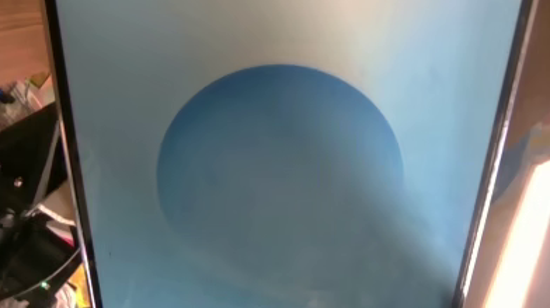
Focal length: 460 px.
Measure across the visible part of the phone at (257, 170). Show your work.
Real span ≈ 7.0 cm
Opposite edges: (70, 170), (493, 170)
Span in pixels = 493 - 70 = 423 px
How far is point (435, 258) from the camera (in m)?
0.08
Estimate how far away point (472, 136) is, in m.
0.07
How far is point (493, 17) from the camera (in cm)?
6.6
